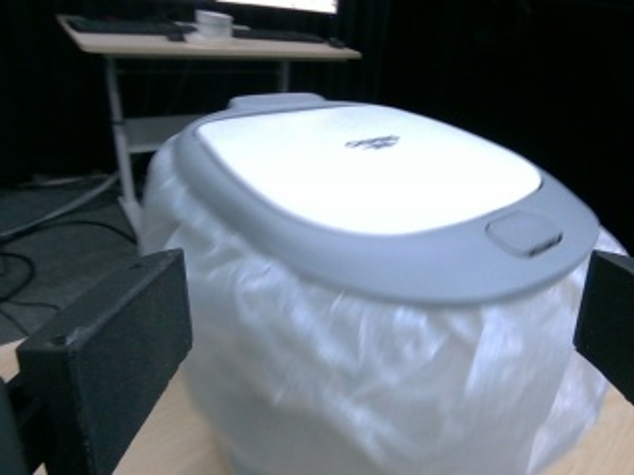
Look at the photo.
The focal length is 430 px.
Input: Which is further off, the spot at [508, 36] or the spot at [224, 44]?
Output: The spot at [224, 44].
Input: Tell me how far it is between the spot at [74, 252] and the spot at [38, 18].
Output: Around 1.01 m.
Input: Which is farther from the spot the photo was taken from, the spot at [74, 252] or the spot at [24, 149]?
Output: The spot at [24, 149].
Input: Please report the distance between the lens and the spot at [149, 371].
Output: Around 0.08 m.
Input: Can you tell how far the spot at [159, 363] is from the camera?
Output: Around 0.08 m.
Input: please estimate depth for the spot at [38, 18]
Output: Around 1.86 m.
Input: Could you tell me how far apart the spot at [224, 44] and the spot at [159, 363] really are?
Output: Around 1.81 m.
